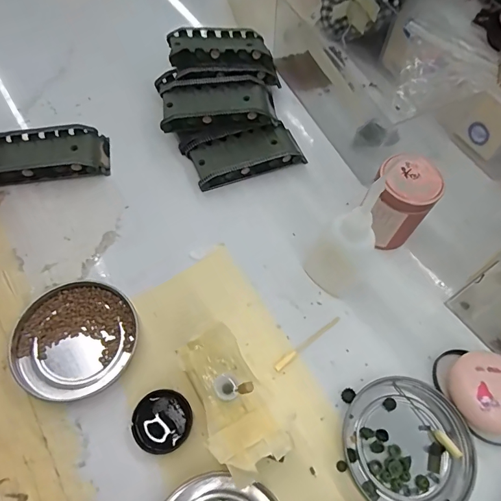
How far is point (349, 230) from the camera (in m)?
0.251
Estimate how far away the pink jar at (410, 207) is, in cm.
30.1
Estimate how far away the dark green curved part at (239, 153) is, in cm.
34.8
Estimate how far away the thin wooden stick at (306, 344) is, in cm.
27.9
